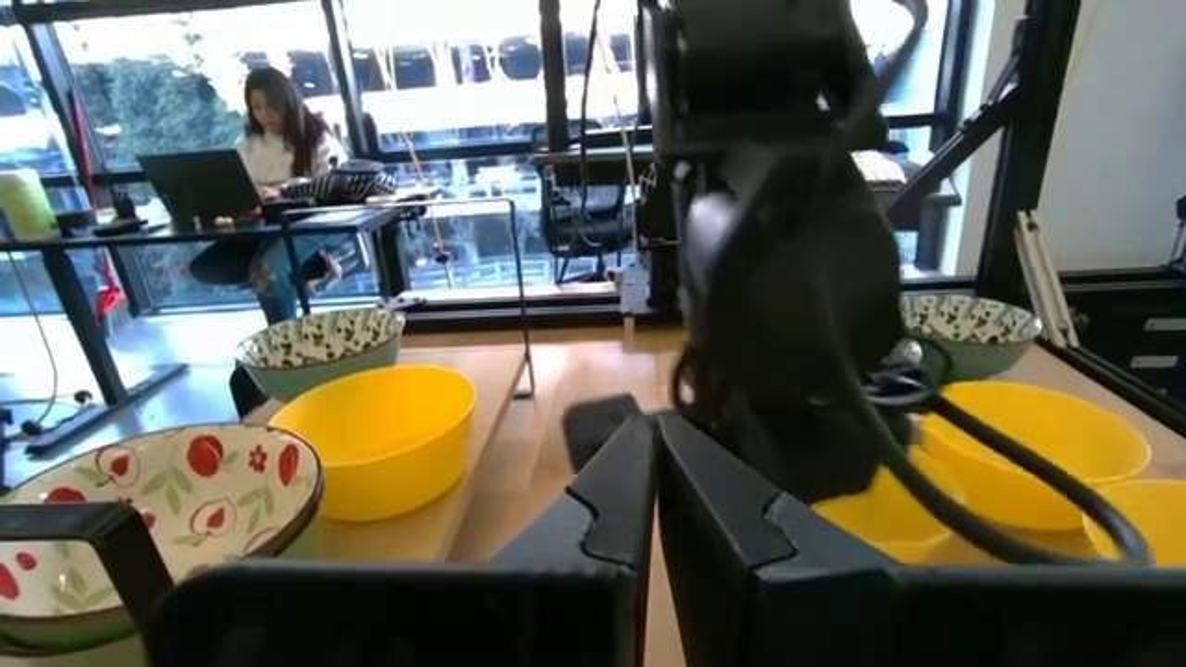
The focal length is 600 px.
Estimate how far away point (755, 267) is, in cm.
20.2
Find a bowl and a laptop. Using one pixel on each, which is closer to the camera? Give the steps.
Bowl: at (384, 417), depth ≈ 39.1 cm
Laptop: at (204, 184), depth ≈ 195.8 cm
Compare the depths: 39.1 < 195.8
Answer: bowl
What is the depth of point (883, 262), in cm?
19.9
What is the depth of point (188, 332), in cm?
312.2
